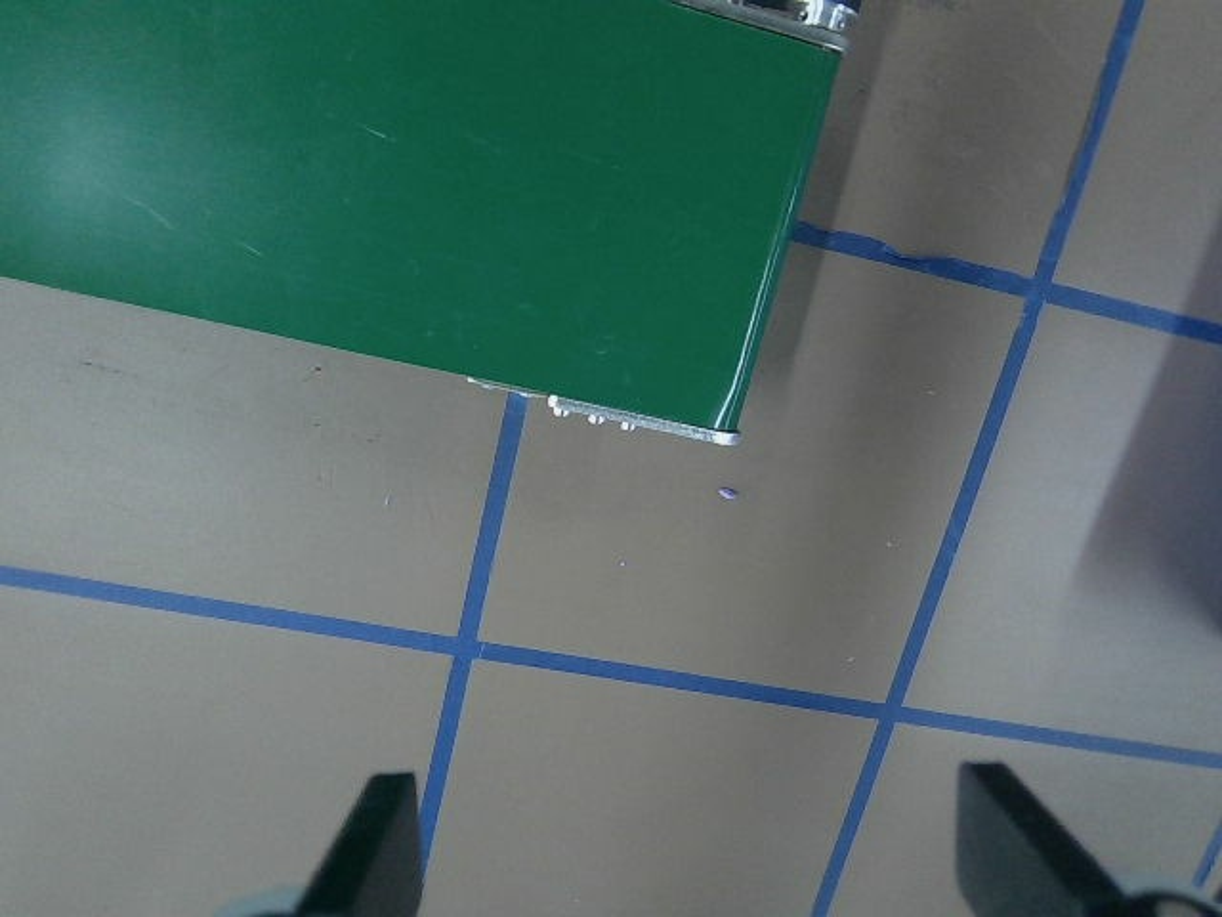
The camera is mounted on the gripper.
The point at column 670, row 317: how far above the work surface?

7.1 cm.

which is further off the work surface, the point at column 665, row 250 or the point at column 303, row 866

The point at column 665, row 250.

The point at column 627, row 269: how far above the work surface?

7.1 cm.

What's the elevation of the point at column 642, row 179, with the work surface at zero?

7.0 cm.

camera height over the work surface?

41.4 cm.

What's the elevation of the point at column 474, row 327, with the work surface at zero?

7.2 cm.

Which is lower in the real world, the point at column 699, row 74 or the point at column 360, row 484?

The point at column 360, row 484.

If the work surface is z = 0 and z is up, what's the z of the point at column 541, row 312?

7.2 cm.

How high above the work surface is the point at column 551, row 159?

7.0 cm.

